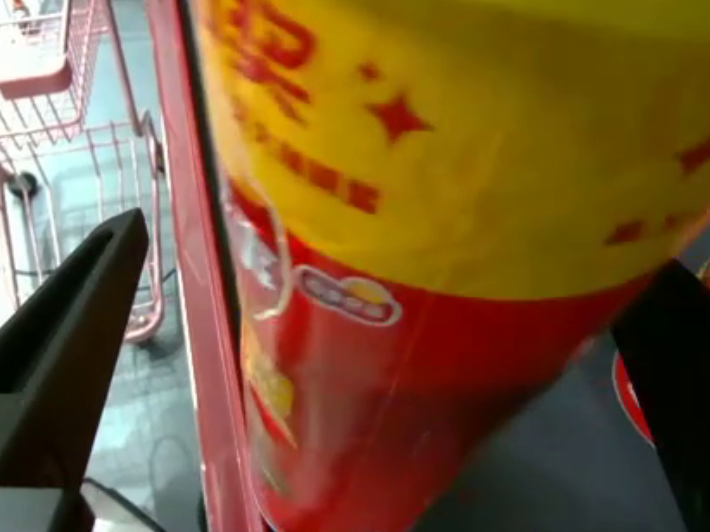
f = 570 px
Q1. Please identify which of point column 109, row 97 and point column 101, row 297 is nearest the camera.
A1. Point column 101, row 297.

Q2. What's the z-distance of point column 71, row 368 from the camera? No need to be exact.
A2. 0.08 meters.

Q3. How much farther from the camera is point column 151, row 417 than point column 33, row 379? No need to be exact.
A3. 1.05 meters.

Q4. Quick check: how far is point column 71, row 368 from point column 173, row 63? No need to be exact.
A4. 0.32 meters.

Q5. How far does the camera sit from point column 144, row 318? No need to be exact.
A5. 1.17 meters.

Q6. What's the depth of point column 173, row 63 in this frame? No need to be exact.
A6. 0.36 meters.

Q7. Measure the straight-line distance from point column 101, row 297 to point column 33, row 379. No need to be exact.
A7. 0.02 meters.

